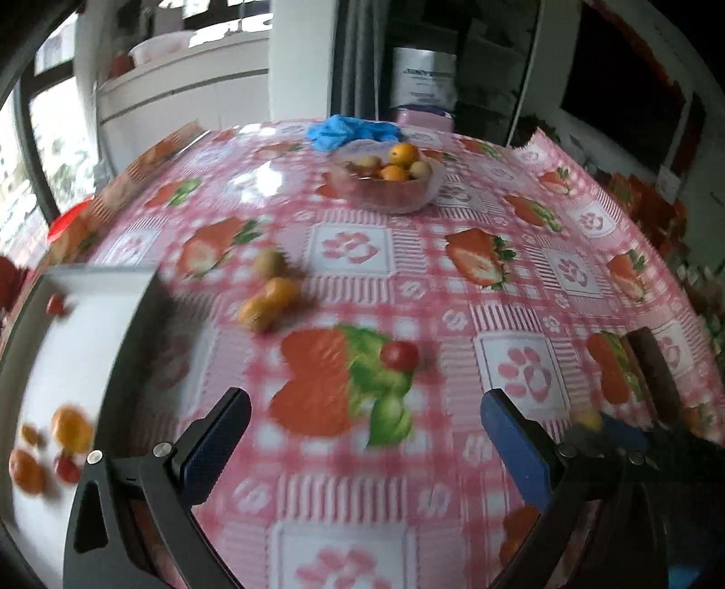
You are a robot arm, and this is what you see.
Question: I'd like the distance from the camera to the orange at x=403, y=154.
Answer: Around 0.275 meters.

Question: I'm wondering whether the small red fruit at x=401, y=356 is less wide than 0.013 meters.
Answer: Nope.

